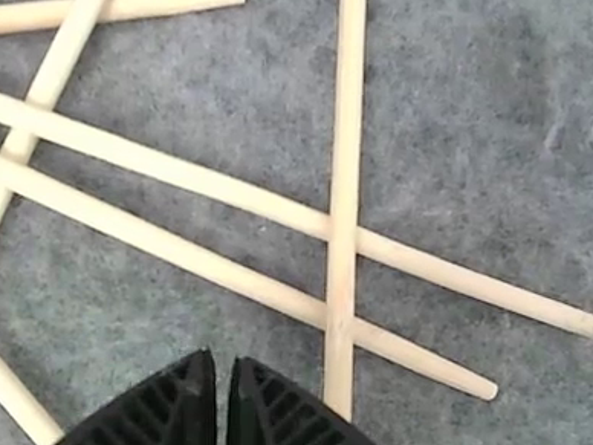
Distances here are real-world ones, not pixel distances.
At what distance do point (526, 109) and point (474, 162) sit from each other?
19 millimetres

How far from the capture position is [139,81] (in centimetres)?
15.3

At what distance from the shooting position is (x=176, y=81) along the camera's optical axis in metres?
0.155

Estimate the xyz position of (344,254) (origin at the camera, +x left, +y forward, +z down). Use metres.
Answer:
(-0.011, 0.151, 0.007)

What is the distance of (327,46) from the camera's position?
0.162 m

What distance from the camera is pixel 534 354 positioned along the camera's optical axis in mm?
164

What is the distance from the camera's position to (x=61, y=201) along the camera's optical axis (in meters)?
0.137

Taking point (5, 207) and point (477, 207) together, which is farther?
point (477, 207)

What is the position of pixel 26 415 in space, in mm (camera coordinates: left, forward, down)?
(54, 134, 39)

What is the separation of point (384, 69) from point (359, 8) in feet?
0.048

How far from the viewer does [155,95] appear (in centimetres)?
15.3

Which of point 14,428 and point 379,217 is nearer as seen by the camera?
point 14,428

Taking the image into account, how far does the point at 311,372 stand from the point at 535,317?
2.15 inches

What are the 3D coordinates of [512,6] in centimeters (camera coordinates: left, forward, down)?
(-5.1, 17.1, -5.1)

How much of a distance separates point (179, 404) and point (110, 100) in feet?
0.240

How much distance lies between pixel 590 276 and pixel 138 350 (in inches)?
4.26

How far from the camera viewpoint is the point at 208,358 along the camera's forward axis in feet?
0.426

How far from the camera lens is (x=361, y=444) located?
0.104m

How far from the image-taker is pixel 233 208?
15.4cm

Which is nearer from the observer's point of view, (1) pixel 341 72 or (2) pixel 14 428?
(2) pixel 14 428

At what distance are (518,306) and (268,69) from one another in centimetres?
8.0
